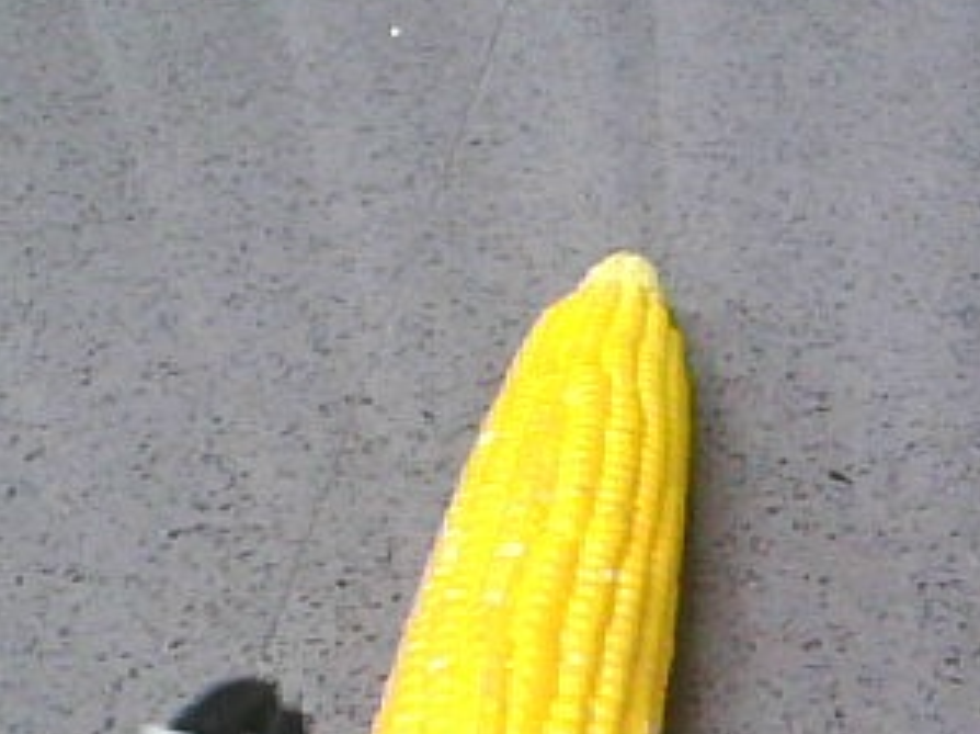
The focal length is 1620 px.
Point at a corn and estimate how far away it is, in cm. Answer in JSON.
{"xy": [514, 732], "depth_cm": 27.3}
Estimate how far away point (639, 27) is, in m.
0.567
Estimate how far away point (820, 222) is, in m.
0.471
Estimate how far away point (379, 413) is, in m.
0.409
